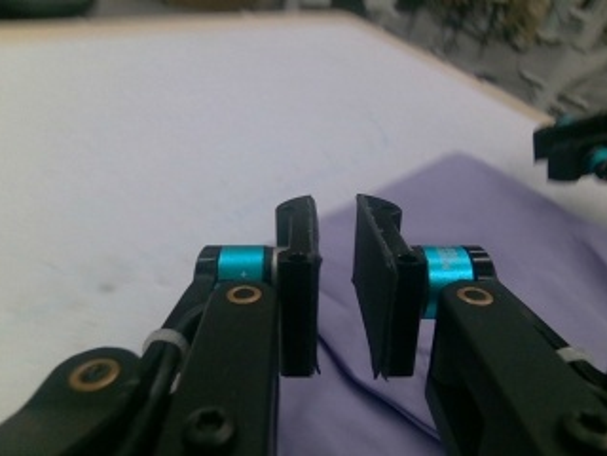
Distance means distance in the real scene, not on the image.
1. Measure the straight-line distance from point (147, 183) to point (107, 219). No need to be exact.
0.03m
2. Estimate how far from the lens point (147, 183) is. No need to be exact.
0.20m
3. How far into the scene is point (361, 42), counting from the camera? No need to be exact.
0.46m
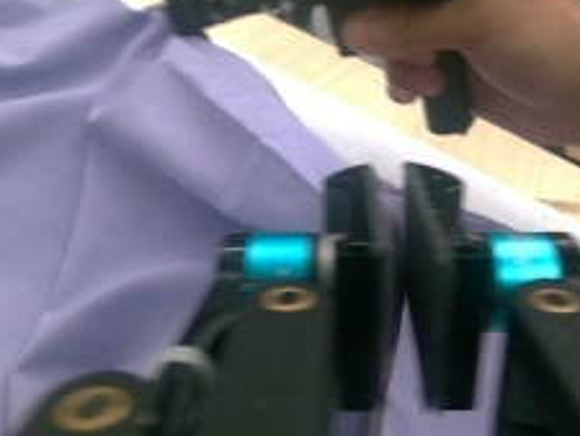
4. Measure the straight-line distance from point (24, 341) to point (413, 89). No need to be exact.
0.20m
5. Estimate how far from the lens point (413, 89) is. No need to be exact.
0.27m
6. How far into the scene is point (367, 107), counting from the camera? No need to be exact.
0.39m
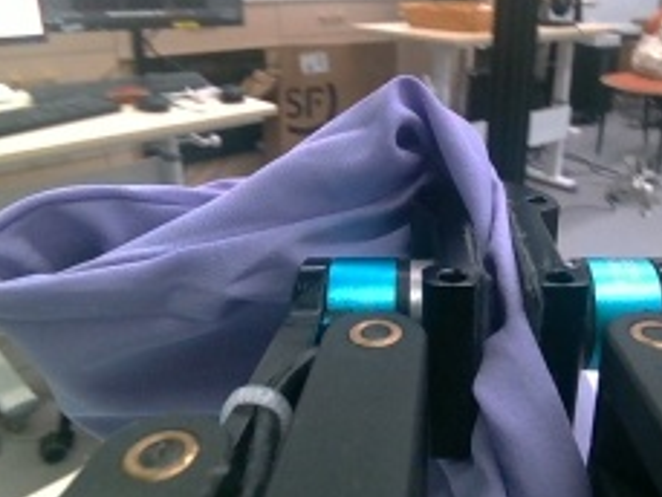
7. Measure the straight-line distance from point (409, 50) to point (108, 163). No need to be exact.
1.39m
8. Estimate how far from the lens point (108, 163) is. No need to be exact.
1.93m
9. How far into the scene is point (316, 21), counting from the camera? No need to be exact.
2.80m
